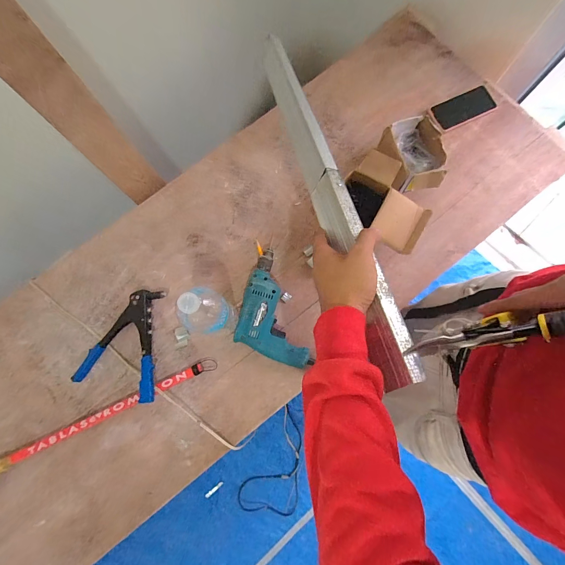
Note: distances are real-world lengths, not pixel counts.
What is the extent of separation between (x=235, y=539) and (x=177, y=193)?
4.481ft

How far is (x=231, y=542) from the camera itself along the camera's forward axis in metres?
1.248

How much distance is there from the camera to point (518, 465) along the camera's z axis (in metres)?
0.310

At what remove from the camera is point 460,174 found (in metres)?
0.734

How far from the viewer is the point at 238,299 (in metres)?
0.710

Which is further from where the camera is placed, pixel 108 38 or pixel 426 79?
pixel 426 79

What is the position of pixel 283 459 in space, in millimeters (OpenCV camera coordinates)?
(3, 747, 1285)

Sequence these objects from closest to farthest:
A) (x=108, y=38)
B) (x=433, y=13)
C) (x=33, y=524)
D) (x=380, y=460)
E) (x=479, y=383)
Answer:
(x=380, y=460), (x=479, y=383), (x=33, y=524), (x=108, y=38), (x=433, y=13)

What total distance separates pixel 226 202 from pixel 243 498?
1193 millimetres

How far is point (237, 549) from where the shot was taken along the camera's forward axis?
1244 mm

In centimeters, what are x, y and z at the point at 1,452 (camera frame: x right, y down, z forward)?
(-58.9, 35.5, 63.9)

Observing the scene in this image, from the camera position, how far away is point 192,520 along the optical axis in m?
1.246

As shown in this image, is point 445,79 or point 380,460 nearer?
point 380,460

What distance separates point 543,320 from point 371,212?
446 millimetres

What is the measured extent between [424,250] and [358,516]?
0.630m

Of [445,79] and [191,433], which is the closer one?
[191,433]

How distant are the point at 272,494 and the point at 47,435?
0.942 meters

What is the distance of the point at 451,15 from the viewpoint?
2.520ft

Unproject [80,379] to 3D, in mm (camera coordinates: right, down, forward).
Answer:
(-448, 215, 676)

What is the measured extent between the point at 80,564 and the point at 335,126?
1.102 meters

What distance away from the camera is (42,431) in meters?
0.649

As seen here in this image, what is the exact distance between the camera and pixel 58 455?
647mm

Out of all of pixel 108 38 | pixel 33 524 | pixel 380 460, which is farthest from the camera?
pixel 108 38
